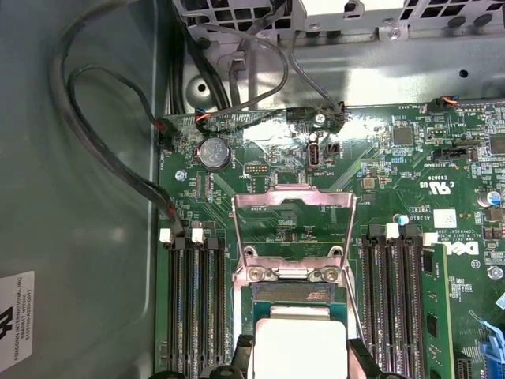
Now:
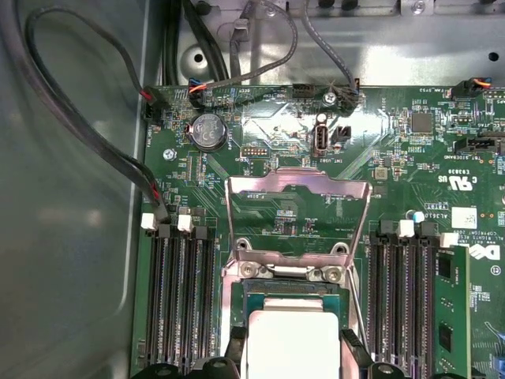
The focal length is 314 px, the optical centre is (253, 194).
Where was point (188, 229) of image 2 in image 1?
[201, 240]
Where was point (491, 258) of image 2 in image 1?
[471, 253]
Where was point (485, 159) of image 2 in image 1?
[460, 165]
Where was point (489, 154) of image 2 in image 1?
[464, 161]
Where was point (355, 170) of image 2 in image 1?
[346, 181]
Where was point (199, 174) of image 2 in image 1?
[207, 192]
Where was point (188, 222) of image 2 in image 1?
[200, 234]
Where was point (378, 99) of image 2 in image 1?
[362, 117]
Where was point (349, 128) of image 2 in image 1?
[337, 145]
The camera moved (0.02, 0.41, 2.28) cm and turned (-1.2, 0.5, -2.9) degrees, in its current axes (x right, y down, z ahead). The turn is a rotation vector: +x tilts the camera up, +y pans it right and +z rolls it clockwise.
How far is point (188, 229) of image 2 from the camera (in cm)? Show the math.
Match in image 1: (201, 240)
Lens distortion: small
Without the rotation = (201, 240) rotated by (1.2, -0.5, 2.9) degrees = (196, 231)
Disparity in x = 196 − 188 = 8 px, too small to triangulate
Depth by eye ≈ 17.2 cm
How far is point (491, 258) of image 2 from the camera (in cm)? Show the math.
Match in image 1: (471, 253)
Lens distortion: small
Without the rotation = (471, 253) rotated by (1.2, -0.5, 2.9) degrees = (463, 257)
Disparity in x = 463 − 491 = -28 px
Pixels from centre = 463 − 253 = 210 px
Depth = (focal length × move right − pixels from centre × move ahead) ÷ disparity = (314 × 0.02 − 210 × 2.28) ÷ (-28) = (6.28 − 478.8) ÷ (-28) = -472.52 ÷ (-28) = 16.9 cm
